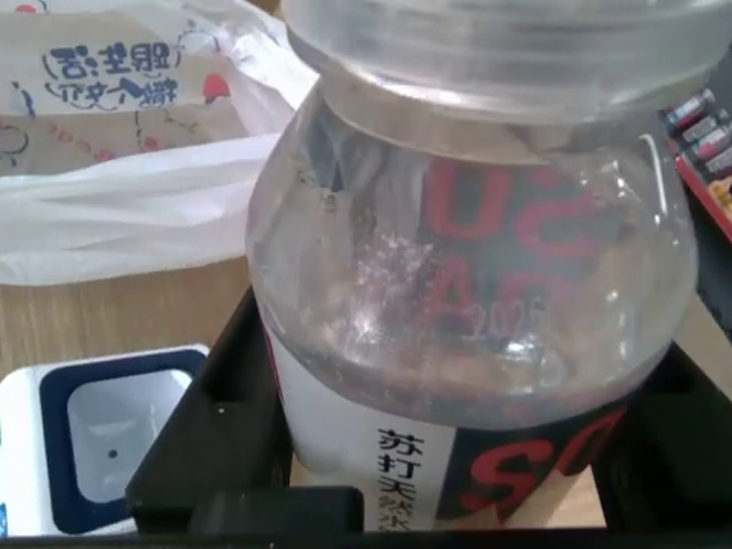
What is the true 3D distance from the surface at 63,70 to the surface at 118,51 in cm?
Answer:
4.1 centimetres.
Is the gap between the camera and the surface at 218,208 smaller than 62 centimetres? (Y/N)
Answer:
Y.
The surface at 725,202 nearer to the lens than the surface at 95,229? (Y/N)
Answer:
N.
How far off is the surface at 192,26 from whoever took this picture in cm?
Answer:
38.6 centimetres.
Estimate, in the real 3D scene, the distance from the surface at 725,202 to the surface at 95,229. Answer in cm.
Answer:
161.2 centimetres.
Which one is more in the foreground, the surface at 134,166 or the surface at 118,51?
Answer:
The surface at 134,166.
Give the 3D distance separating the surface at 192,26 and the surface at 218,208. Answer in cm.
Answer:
17.2 centimetres.
